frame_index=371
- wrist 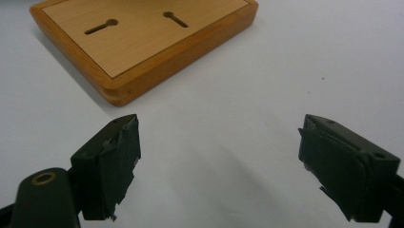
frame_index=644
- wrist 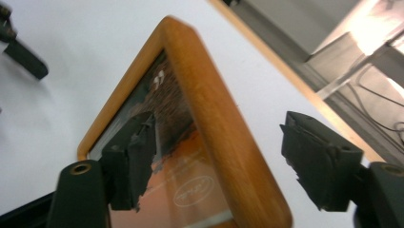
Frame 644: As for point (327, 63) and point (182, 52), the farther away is point (327, 63).
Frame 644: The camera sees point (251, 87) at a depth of 336 millimeters.
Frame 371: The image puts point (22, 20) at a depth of 186 millimeters.
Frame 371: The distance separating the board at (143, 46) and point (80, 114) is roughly 66 millimeters.
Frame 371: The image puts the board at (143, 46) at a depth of 154 millimeters.
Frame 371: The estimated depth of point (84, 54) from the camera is 145 millimeters.
